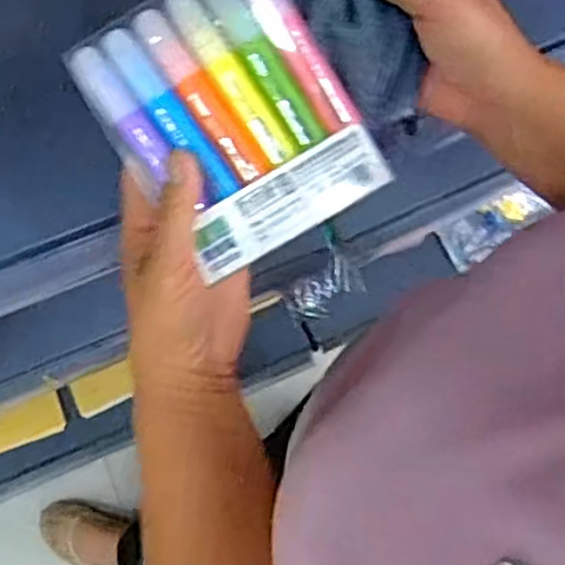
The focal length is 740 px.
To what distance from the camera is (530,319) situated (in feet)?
1.11

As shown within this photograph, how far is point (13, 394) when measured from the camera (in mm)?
831

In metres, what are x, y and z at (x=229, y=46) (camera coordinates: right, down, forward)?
(-0.029, -0.127, 0.384)

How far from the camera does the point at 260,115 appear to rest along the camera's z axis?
39.2 cm

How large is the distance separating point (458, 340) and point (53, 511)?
118.6 cm

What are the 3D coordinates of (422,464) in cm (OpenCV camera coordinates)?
(5.5, 7.1, 30.9)

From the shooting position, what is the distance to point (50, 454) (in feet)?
4.00

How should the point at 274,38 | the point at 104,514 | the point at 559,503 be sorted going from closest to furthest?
the point at 559,503 < the point at 274,38 < the point at 104,514

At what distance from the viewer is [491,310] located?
0.36 metres

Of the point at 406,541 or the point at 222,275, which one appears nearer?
the point at 406,541

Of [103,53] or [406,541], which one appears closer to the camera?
[406,541]

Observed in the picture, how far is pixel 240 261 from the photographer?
40.3cm

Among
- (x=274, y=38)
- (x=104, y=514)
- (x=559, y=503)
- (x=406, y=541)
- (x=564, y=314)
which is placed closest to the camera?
(x=559, y=503)

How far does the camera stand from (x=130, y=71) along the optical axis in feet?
1.27

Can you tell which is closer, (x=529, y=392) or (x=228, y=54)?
(x=529, y=392)

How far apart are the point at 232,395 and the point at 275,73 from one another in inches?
7.10

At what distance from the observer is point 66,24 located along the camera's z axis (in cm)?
61.0

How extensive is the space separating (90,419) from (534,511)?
3.519 ft

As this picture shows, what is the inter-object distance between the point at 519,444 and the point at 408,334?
0.375 ft

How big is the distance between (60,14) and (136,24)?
0.26 m

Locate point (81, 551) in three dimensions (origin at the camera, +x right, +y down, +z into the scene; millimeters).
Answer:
(-337, 442, 1265)

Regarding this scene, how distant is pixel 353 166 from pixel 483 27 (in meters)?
0.10

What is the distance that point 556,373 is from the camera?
0.986ft
